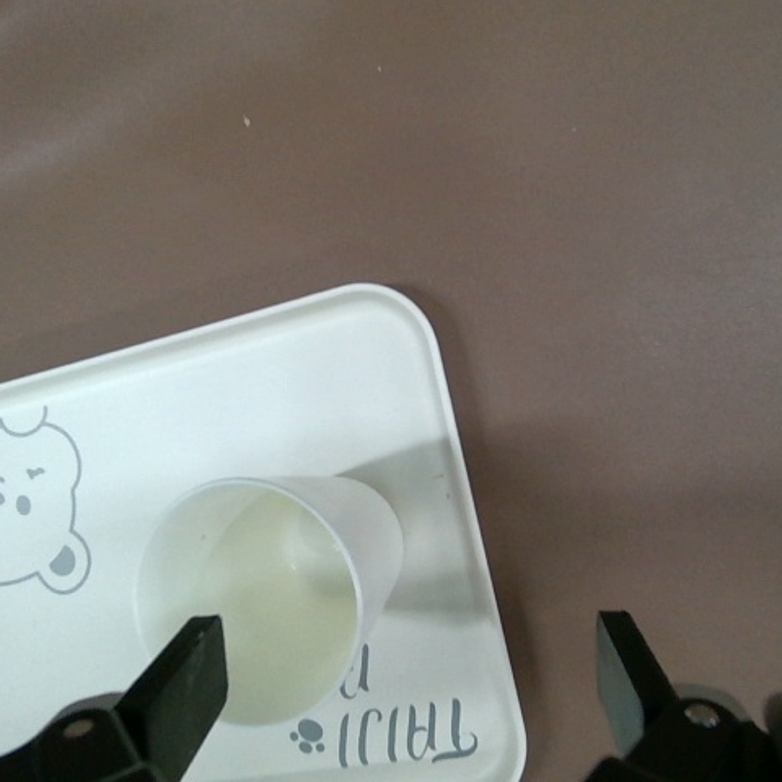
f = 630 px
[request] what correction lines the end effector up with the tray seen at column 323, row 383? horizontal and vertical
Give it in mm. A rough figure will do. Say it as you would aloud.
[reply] left by forty-three millimetres; up by fifty-one millimetres
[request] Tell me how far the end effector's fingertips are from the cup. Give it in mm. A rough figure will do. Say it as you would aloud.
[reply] one hundred sixteen millimetres
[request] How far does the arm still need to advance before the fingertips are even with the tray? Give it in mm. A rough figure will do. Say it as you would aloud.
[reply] one hundred fifteen millimetres
